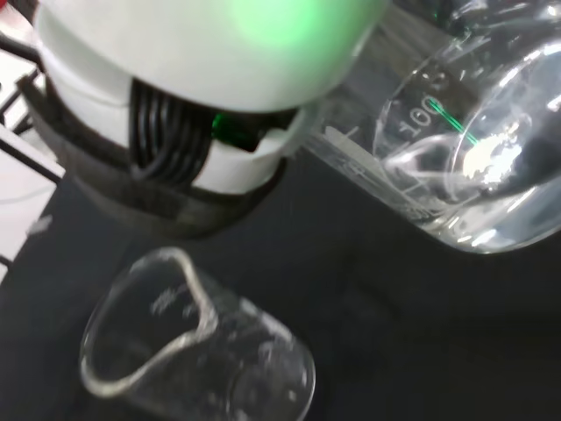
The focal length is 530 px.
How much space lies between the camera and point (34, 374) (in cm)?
45.9

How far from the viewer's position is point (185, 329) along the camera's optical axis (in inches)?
14.54

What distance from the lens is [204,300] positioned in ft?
1.23

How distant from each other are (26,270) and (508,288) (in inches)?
20.43

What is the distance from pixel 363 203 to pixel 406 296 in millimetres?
76

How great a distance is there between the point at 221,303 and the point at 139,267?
0.12 m

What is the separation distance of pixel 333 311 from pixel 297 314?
0.99 inches

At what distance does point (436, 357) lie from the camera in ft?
0.82

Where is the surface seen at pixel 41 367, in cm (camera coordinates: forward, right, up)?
(45.8, -20.4, -13.2)

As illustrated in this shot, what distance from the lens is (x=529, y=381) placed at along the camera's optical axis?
22.0 centimetres

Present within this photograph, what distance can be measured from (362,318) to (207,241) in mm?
167

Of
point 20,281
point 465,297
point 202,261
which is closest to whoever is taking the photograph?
point 465,297

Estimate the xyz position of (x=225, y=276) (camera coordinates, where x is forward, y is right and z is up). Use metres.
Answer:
(0.377, -0.040, -0.046)

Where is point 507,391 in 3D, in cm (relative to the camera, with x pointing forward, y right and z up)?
(22.3, 9.3, -7.5)

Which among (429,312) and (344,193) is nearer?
(429,312)

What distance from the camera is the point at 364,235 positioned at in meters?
0.32

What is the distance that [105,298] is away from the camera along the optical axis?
17.98 inches

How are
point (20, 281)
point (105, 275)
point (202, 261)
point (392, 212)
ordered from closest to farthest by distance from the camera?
point (392, 212) → point (202, 261) → point (105, 275) → point (20, 281)

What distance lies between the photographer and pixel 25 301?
549 millimetres

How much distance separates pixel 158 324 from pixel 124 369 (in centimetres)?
3.8

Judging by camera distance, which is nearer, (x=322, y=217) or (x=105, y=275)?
(x=322, y=217)

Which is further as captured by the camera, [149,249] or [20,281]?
[20,281]

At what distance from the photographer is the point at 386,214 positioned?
31.8 centimetres
